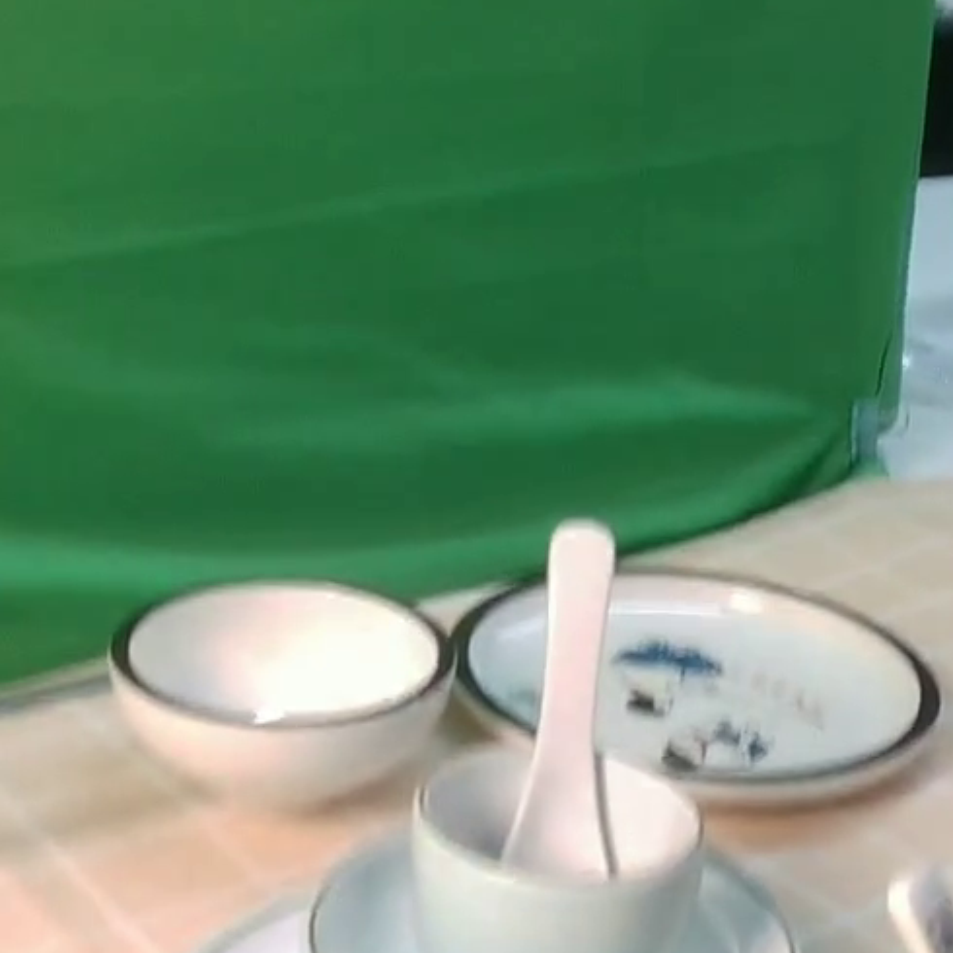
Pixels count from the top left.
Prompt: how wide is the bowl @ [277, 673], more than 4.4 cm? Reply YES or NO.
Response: YES

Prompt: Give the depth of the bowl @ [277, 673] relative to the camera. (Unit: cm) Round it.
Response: 62

